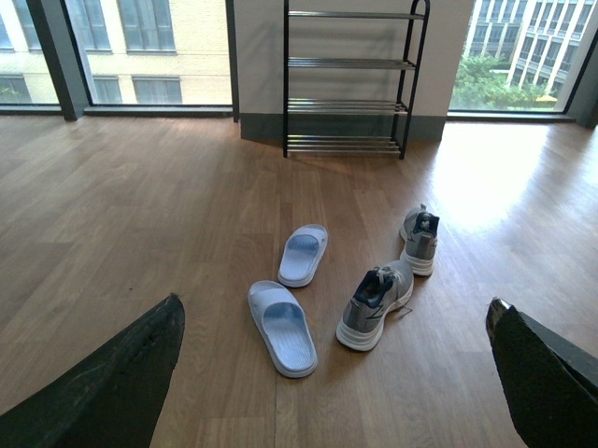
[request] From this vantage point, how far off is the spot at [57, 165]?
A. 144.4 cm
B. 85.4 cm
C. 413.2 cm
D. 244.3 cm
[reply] A
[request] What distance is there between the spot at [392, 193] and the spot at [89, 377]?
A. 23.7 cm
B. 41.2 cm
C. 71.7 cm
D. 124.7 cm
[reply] D
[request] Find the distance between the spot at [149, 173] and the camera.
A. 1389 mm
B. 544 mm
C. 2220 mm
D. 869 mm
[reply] A
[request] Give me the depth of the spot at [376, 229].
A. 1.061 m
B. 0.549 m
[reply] A
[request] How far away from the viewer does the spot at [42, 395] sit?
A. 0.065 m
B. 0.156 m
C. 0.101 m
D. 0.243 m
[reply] A
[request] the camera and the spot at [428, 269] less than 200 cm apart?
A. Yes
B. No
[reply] A
